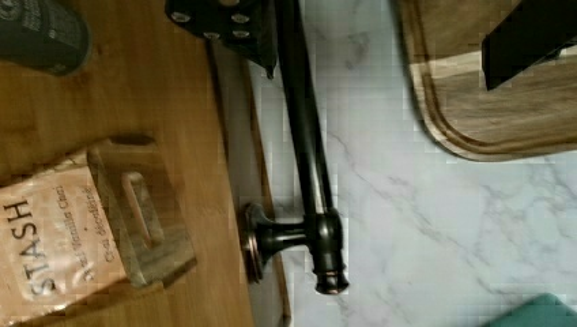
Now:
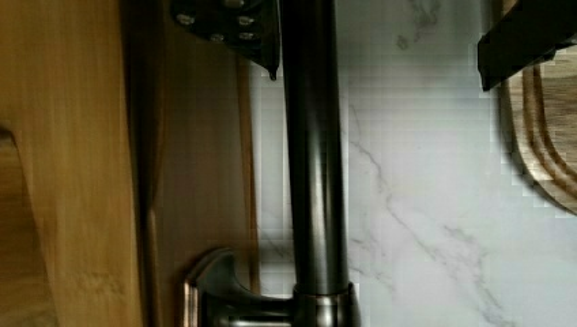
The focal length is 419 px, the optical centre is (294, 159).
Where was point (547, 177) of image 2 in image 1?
[444, 137]
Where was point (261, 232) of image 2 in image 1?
[274, 198]
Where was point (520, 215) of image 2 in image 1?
[434, 164]
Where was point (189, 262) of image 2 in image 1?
[245, 205]
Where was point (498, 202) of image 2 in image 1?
[420, 157]
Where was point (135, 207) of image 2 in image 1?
[226, 168]
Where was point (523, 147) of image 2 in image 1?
[427, 121]
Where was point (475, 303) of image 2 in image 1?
[414, 223]
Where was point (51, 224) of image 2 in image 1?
[180, 183]
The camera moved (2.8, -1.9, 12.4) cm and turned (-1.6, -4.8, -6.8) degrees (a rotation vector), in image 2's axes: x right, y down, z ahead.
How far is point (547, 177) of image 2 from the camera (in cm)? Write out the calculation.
Match in image 1: (444, 137)
Lens distortion: small
With the camera's turn undone = (444, 137) rotated by (1.6, 4.8, 6.8) degrees = (487, 145)
Parallax in x = 487 - 547 = -60 px
Pixels from centre = 487 - 294 = 193 px
Depth = (focal length × move right - pixels from centre × move ahead) / parallax = (419 × 2.8 - 193 × 12.4) / (-60) = (1173.2 - 2393.2) / (-60) = -1220 / (-60) = 20.3 cm
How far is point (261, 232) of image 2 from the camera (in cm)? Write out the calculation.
Match in image 1: (274, 198)
Lens distortion: small
With the camera's turn undone = (274, 198) rotated by (1.6, 4.8, 6.8) degrees = (305, 186)
Parallax in y = 186 - 232 = -46 px
Pixels from centre = 186 - 159 = 27 px
Depth = (focal length × move down - pixels from centre × move ahead) / parallax = (419 × (-1.9) - 27 × 12.4) / (-46) = (-796.1 - 334.8) / (-46) = -1130.9 / (-46) = 24.6 cm
